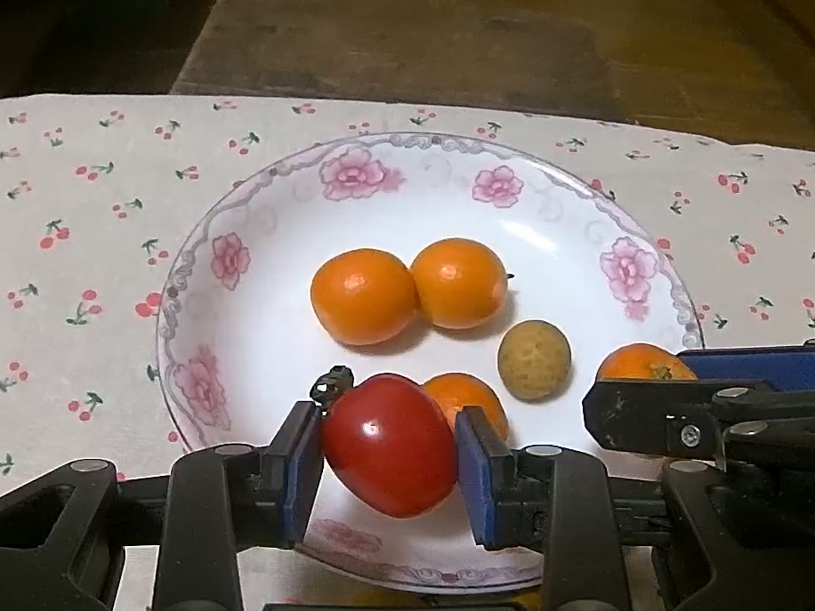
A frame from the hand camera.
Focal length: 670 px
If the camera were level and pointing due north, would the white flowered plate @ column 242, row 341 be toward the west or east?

west

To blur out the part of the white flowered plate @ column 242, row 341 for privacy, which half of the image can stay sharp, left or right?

right

